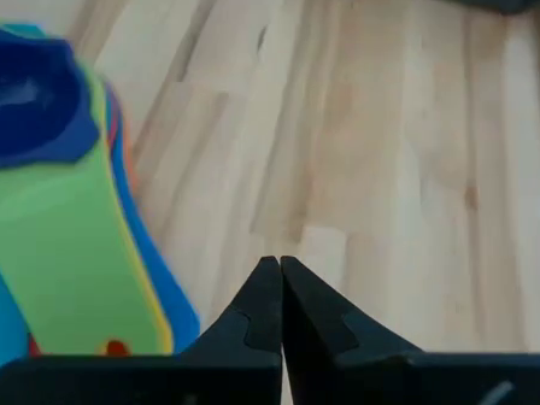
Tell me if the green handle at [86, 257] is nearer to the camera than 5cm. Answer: nope
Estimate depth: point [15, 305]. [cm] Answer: 10.2
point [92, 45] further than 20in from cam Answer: nope
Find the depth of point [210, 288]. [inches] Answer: 7.1
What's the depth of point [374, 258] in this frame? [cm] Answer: 20.0
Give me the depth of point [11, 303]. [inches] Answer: 4.1
